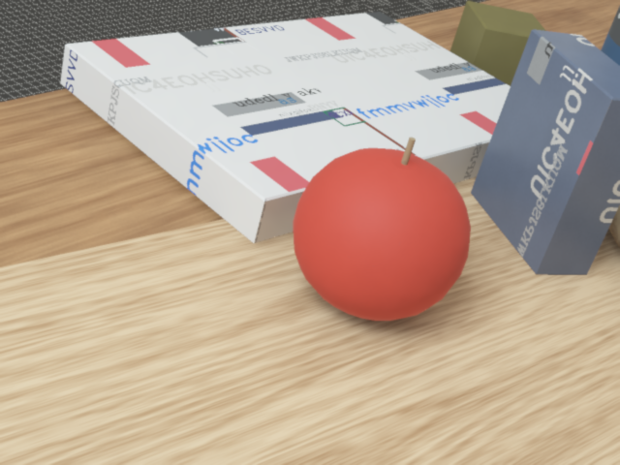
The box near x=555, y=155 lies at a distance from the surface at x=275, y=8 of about 2114 mm.
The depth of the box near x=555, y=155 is 431 mm.
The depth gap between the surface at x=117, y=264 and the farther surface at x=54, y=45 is 1615 mm.
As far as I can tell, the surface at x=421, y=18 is 707 mm from the camera.
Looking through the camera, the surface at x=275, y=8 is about 2473 mm away.
